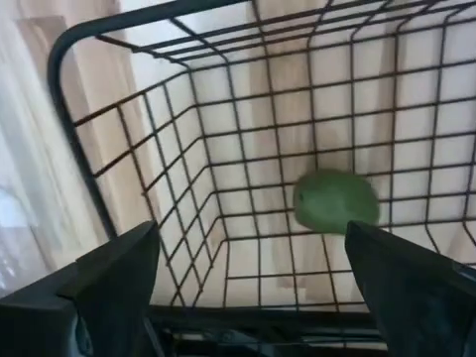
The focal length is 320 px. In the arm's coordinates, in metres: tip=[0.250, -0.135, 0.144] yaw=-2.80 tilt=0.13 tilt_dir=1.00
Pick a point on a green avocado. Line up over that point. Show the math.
Green avocado: at (337, 201)
Where the gripper would land: (256, 123)
Gap right in the picture ≈ 0.060 m
Gap up in the picture ≈ -0.045 m
Picture right, in the arm's axes = (cos(yaw), sin(yaw)) = (cos(-2.80), sin(-2.80)) = (-0.942, -0.335)
Picture up, in the arm's axes = (-sin(yaw), cos(yaw)) = (0.335, -0.942)
Move = gap right · picture right + gap up · picture up = 0.060 · (-0.942, -0.335) + (-0.045) · (0.335, -0.942) = (-0.072, 0.022) m
Target = tip + move = (0.250, -0.135) + (-0.072, 0.022) = (0.178, -0.113) m
Distance to move = √((-0.072)² + 0.022²) = 0.075 m
Lined up already (within 0.02 m)? 0.075 ≥ 0.02, so no
